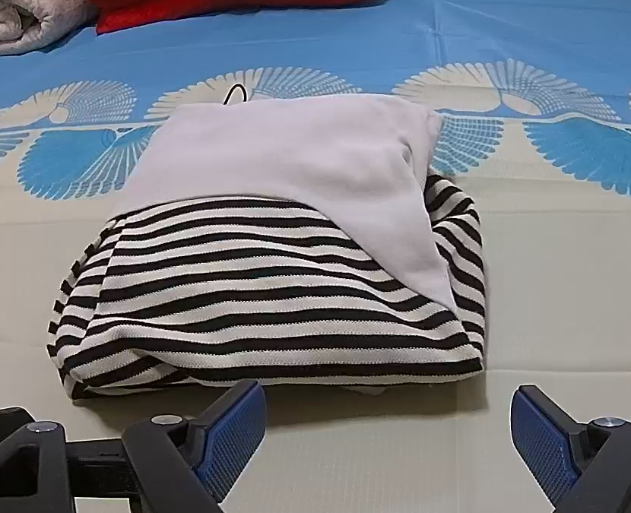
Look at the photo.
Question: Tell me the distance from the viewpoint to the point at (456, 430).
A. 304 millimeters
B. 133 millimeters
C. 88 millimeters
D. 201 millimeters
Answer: A

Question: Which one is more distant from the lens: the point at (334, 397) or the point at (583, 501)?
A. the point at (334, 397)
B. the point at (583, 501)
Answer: A

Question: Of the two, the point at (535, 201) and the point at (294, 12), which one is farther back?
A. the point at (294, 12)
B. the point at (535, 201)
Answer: A

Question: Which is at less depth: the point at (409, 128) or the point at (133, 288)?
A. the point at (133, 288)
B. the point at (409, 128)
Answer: A

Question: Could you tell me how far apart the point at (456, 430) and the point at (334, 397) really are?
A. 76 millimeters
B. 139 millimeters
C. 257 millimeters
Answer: A

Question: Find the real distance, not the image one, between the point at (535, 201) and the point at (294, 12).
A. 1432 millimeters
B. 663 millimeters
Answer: B

